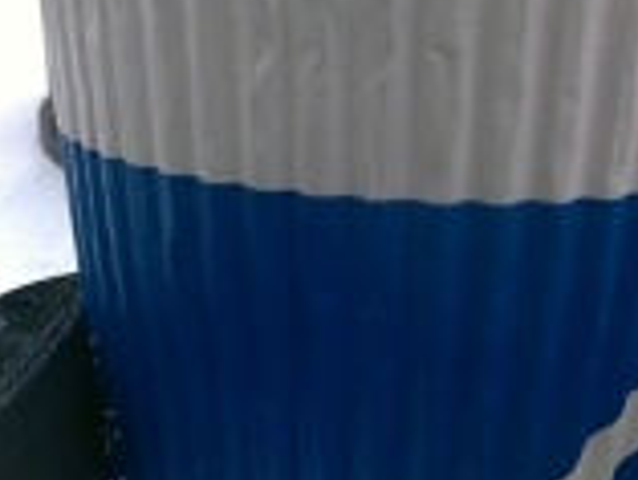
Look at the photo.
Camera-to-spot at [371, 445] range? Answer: 6.8 cm
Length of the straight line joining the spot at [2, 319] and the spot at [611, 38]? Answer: 6.1 cm
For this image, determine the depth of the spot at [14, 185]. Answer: 35.9 cm
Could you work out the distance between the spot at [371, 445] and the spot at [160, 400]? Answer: 1.9 cm
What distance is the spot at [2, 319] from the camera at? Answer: 8.7 cm
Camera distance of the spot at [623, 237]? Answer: 6.5 cm
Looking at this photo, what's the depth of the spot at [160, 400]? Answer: 7.5 cm
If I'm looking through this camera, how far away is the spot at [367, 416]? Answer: 6.7 cm
